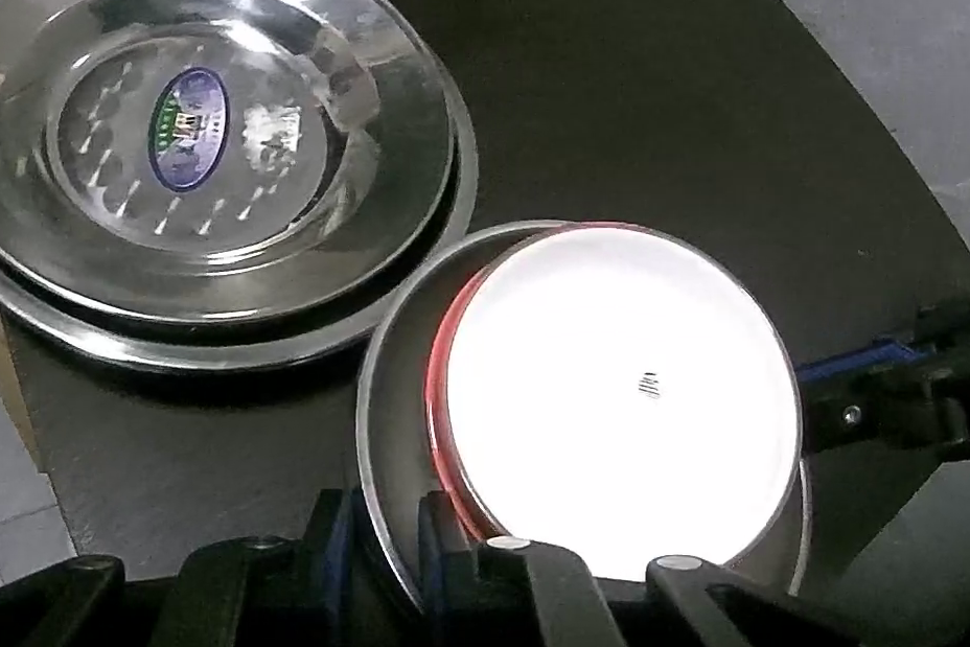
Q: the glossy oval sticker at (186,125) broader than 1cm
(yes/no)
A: yes
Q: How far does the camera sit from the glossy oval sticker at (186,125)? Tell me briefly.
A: The glossy oval sticker at (186,125) lies at roughly 235mm from the camera.
